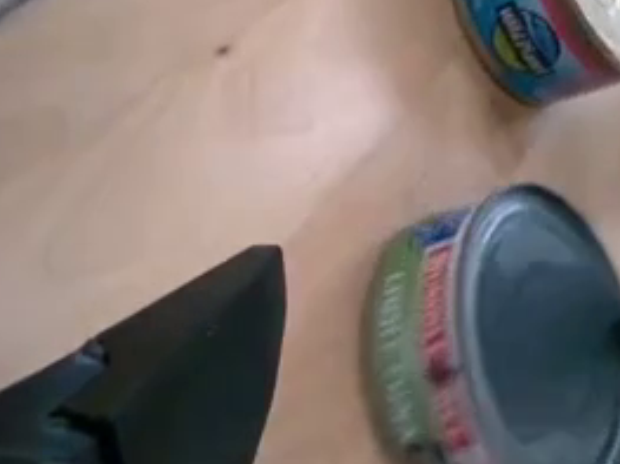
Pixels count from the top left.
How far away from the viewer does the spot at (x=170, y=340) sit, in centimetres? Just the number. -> 8.0
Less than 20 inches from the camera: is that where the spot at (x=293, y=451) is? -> Yes
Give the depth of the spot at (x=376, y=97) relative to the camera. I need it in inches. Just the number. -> 8.9
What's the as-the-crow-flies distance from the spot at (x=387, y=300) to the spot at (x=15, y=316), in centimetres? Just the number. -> 9.2
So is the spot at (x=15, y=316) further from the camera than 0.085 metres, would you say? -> Yes
